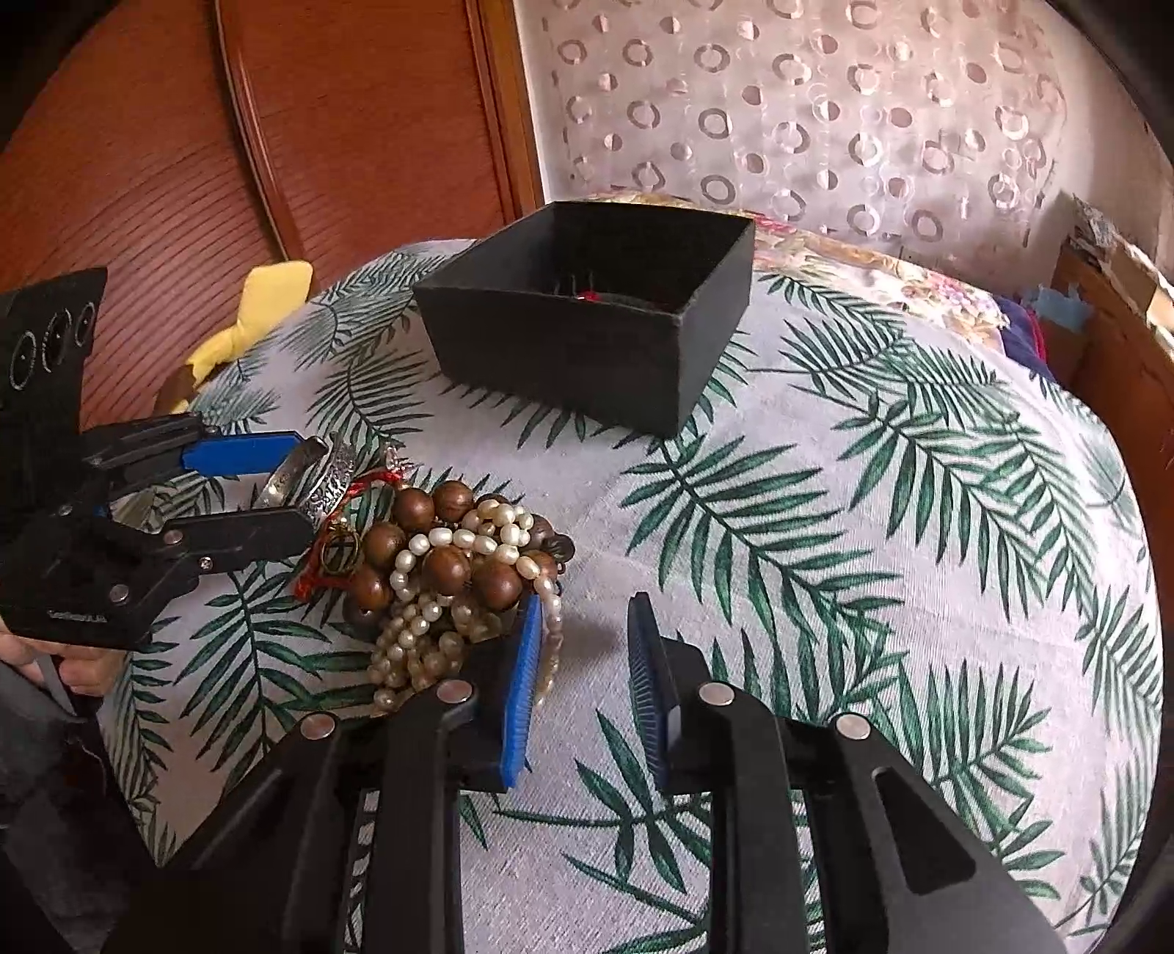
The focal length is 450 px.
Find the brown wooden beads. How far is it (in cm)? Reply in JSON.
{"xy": [441, 558], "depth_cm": 11.4}
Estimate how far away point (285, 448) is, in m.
0.169
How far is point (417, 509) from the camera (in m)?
0.122
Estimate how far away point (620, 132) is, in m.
1.566
